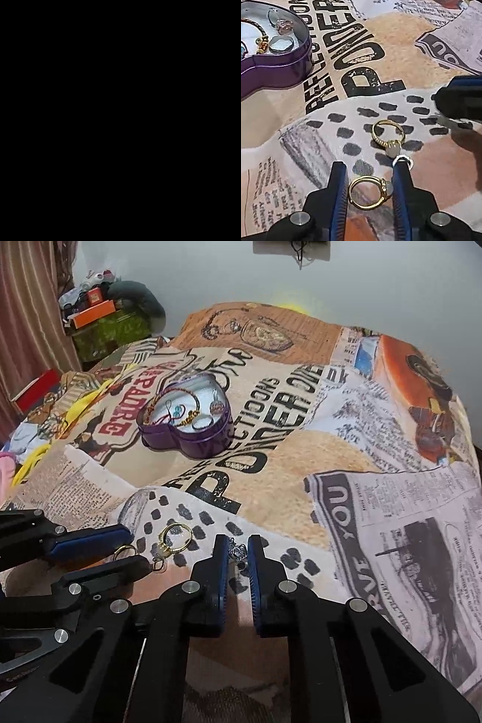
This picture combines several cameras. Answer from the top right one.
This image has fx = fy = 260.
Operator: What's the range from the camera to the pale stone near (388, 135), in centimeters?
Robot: 15 cm or so.
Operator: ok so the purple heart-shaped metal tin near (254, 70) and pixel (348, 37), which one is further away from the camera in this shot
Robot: Pixel (348, 37) is more distant.
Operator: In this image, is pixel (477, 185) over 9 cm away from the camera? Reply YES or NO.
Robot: YES
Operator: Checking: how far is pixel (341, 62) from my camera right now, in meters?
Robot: 0.20 m or so.
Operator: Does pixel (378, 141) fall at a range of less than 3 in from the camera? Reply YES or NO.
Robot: NO
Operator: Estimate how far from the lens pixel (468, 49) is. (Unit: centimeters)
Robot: Around 26 cm.
